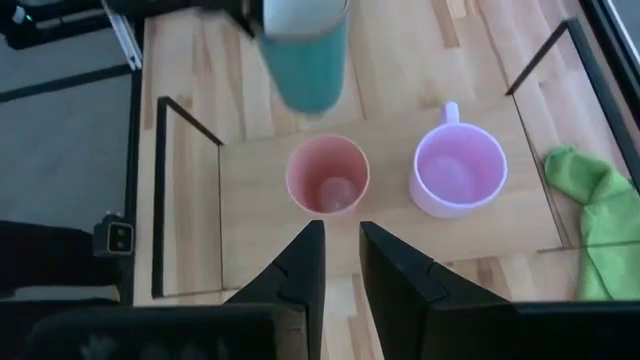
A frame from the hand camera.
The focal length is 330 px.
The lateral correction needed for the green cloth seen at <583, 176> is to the right.
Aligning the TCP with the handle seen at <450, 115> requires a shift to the right.
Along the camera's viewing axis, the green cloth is 40.5 cm out.
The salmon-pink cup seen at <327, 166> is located 26.7 cm from the end effector's fingertips.
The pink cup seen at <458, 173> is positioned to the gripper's right.
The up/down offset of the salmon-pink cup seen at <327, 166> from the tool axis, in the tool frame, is 6.2 cm down.
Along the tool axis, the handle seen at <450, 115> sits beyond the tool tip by 24.7 cm.
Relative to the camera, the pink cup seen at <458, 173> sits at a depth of 39.2 cm.
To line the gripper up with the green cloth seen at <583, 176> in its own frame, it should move 32.3 cm right and 8.3 cm down.
